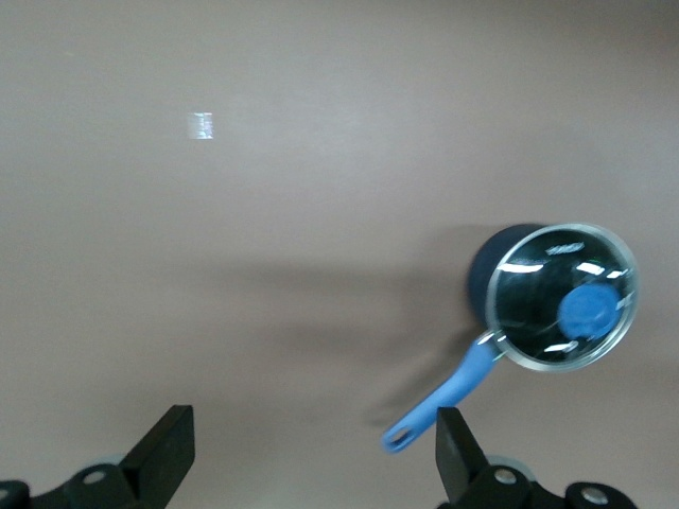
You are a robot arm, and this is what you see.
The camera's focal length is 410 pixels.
For the log: distance between pixel 364,414 and the pot @ 483,278, in mm? -> 246 millimetres
Estimate the distance between the camera and pixel 196,101. Use mm. -> 479 millimetres
what is distance of the pot @ 483,278 to the camera
Use mm. -> 470 millimetres
What's the range from the camera to pixel 218,104, in mm? -> 480 millimetres
Does pixel 50,288 lie beyond 1000 millimetres of the camera? -> no
Measured from the camera, is pixel 474,25 farther than pixel 651,405? -> no
